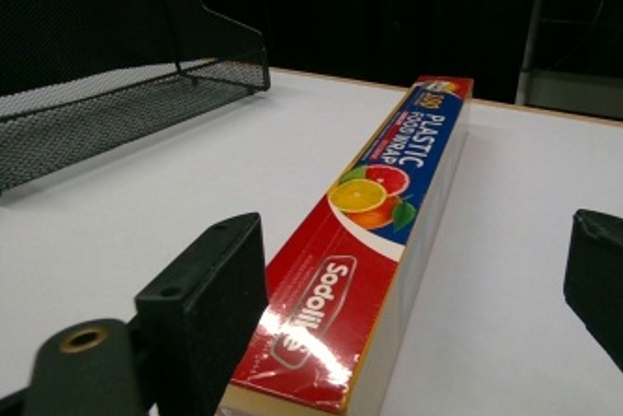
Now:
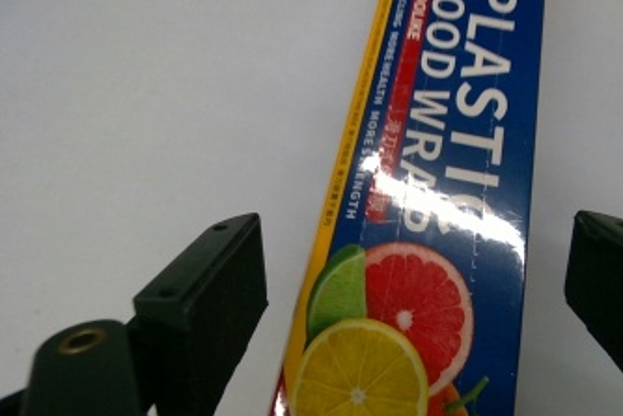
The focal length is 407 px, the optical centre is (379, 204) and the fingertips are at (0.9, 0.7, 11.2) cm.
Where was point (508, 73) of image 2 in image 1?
[437, 134]
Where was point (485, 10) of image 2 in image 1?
[430, 120]
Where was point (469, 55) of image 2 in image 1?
[420, 129]
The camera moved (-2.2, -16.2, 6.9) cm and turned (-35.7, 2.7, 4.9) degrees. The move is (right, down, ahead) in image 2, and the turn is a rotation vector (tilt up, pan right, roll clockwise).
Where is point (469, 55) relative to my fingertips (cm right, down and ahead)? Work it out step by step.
In image 1: (420, 129)
Lens distortion: small
With the camera's turn undone = (420, 129) rotated by (35.7, -2.7, -4.9) degrees = (390, -223)
Parallax in y = -223 - 55 = -278 px
Pixels from centre = -223 - 204 = -427 px
Depth = (focal length * move down - pixels from centre * move ahead) / parallax = (407 * (-16.2) - (-427) * 6.9) / (-278) = (-6593.4 - (-2946.3)) / (-278) = -3647.1 / (-278) = 13.1 cm
Right of the camera = (x - centre x) * depth / focal length = (469 - 379) * 13.1 / 407 = 2.9 cm
Down from the camera = (y - centre y) * depth / focal length = (55 - 204) * 13.1 / 407 = -4.8 cm
From the fingertips = (right, down, depth) - fingertips = (2.9, -4.8, 13.1) - (0.9, 0.7, 11.2) = (2.0, -5.5, 1.9) cm
Is that point where the fingertips would close? no
